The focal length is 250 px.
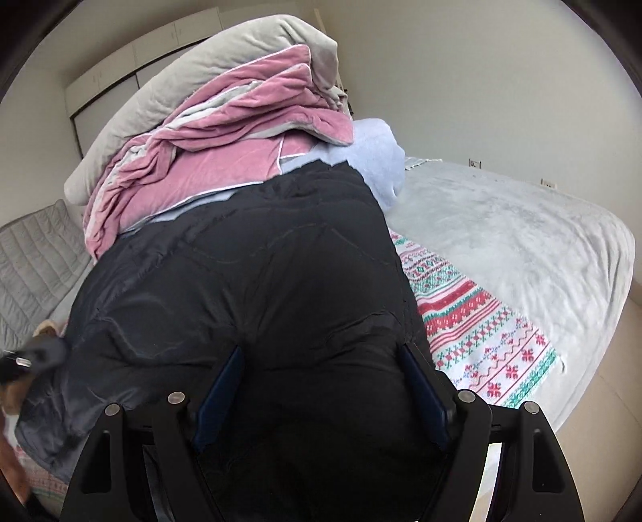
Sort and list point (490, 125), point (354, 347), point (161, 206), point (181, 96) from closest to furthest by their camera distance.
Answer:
point (354, 347) < point (181, 96) < point (161, 206) < point (490, 125)

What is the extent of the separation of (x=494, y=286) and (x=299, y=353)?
11.34 inches

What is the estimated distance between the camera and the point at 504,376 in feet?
0.57

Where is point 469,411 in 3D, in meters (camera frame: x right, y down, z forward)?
(0.046, 0.041, 0.058)

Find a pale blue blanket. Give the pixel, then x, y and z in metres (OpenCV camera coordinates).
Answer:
(373, 149), at (0.096, -0.231, 0.389)

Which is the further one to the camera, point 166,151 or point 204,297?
point 166,151

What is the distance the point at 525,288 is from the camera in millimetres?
243

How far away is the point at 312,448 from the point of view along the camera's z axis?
0.07m

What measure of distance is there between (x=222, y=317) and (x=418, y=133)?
1994 mm

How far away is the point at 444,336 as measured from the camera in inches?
9.32

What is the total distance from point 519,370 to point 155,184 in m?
0.71

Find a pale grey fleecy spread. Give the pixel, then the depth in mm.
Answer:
[522,249], 302 mm

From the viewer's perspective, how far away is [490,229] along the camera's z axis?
371 millimetres

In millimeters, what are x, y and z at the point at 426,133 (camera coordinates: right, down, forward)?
(800, -1087, 1493)

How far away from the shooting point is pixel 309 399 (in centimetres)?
9.1

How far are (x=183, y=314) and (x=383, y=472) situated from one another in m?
0.13

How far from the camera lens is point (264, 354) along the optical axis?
0.11m

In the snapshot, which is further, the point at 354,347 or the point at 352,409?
the point at 354,347

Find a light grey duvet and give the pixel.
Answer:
(193, 68)

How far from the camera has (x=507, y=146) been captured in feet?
3.25
